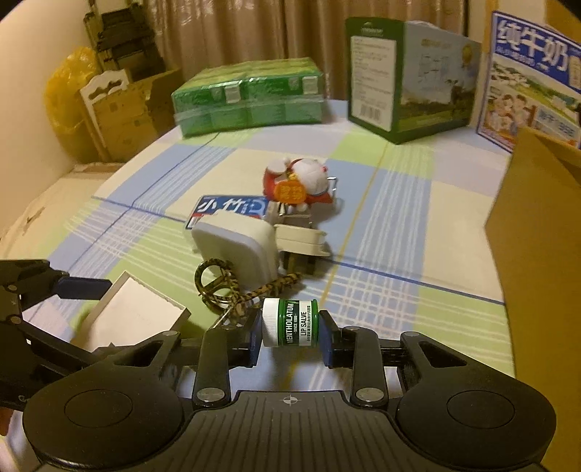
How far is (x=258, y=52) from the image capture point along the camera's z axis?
1212 millimetres

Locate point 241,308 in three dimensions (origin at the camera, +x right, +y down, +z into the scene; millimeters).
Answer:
(-34, 42, 192)

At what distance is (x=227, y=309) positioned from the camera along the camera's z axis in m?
0.20

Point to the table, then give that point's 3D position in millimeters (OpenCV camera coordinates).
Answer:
(391, 218), at (108, -34, 272)

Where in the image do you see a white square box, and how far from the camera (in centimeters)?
(235, 246), 18.6 centimeters

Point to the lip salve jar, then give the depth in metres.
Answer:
(291,322), 0.129 metres

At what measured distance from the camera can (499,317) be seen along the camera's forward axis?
180mm

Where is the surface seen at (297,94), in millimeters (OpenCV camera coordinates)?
(15, -266, 407)

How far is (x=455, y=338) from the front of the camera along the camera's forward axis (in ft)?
0.58

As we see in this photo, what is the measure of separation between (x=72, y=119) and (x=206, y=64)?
2.839 ft

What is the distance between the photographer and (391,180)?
1.048 ft

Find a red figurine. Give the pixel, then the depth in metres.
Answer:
(303, 180), 0.241 metres

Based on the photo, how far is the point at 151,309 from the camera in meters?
0.19

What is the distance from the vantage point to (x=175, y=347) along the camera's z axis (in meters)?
0.08

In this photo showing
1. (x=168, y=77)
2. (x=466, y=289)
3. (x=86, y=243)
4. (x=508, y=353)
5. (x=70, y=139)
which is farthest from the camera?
(x=70, y=139)

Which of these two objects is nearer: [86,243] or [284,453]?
[284,453]

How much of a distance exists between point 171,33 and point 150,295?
6.220 ft

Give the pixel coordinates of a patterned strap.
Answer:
(256, 294)

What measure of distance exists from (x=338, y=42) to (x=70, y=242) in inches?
54.64

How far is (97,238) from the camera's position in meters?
0.29

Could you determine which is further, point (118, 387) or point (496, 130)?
point (496, 130)

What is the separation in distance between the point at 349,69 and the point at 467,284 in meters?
0.39
